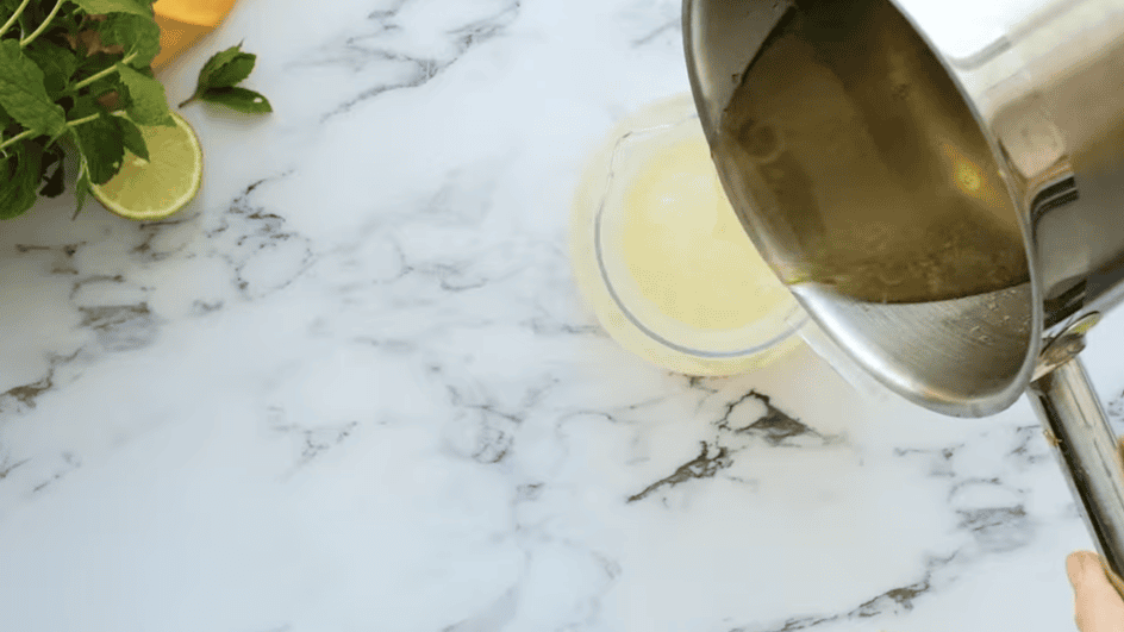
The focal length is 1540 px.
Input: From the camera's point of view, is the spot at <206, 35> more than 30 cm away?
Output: yes
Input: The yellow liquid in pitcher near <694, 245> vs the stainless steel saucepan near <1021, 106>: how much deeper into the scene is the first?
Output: 23.9 cm
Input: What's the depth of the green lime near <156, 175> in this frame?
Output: 65.9 cm
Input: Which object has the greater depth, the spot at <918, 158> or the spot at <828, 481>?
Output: the spot at <828, 481>
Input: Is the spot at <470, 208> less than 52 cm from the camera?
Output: no
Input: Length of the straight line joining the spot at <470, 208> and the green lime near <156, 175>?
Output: 13.4 cm
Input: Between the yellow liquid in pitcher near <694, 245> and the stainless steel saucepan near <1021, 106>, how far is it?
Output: 25.9 cm
